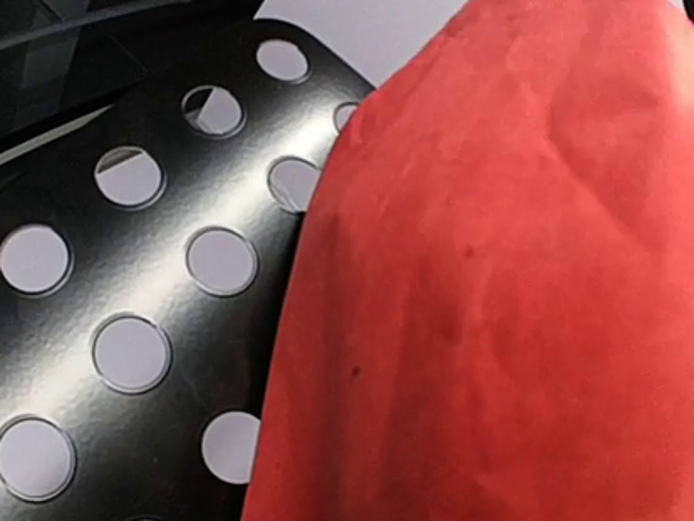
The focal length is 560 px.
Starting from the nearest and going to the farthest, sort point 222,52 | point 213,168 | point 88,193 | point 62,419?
1. point 62,419
2. point 88,193
3. point 213,168
4. point 222,52

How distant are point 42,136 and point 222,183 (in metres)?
2.478

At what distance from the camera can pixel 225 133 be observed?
0.649ft

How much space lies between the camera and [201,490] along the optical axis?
14.9 centimetres

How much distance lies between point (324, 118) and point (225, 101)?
0.040 metres

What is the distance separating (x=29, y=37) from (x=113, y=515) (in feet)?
8.015

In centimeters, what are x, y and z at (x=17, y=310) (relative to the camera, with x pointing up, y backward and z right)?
(-1.4, -14.6, -9.7)

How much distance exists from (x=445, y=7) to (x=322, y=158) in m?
0.448

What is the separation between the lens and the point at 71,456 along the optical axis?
137mm

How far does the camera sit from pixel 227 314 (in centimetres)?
17.3

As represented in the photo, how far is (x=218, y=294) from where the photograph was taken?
0.175 m

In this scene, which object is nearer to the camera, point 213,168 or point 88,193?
point 88,193

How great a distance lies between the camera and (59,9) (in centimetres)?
208.7

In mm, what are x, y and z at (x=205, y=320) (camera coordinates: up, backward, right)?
(-18, -169, -44)

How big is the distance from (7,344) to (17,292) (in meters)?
0.016

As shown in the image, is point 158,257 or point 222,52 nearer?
point 158,257

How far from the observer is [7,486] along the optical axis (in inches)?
4.98

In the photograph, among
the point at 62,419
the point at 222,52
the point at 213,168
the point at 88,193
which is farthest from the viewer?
the point at 222,52

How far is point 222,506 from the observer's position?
0.150 meters

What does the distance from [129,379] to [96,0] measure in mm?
2939

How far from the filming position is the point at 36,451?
13.4 centimetres

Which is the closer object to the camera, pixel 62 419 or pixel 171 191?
pixel 62 419

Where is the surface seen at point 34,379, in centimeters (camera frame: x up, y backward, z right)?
(-3.3, -14.1, -8.9)
